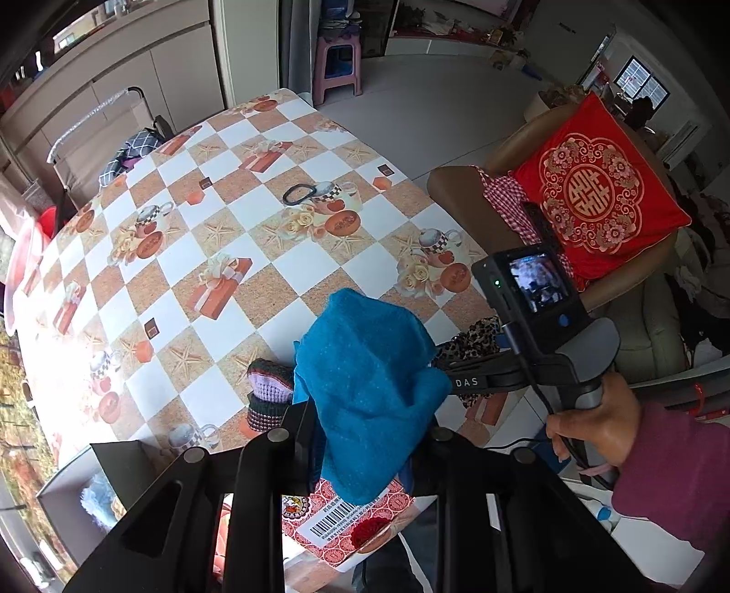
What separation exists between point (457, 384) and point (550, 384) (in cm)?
8.9

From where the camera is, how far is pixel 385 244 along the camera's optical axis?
14.76 inches

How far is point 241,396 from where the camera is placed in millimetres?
290

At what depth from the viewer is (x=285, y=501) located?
138 mm

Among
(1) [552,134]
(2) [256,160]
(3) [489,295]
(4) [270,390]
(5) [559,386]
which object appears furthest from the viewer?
(1) [552,134]

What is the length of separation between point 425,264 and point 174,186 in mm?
427

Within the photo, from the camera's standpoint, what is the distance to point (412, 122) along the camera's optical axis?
4.347 feet

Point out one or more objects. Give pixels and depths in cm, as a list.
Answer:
- blue cloth (369, 388): 8.0 cm

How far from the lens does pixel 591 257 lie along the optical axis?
503 millimetres

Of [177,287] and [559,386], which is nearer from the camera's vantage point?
[559,386]

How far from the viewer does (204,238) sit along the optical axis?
0.343m

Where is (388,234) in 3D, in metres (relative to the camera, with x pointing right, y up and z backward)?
(0.043, 0.108, -0.381)

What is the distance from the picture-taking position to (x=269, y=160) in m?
0.400

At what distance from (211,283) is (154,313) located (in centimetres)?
9.3

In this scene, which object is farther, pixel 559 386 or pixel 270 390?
pixel 270 390

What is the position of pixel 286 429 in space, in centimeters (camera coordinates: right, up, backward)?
(-2.2, -3.6, -7.8)

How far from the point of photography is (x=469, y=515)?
46mm

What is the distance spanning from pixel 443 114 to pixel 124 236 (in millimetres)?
1823
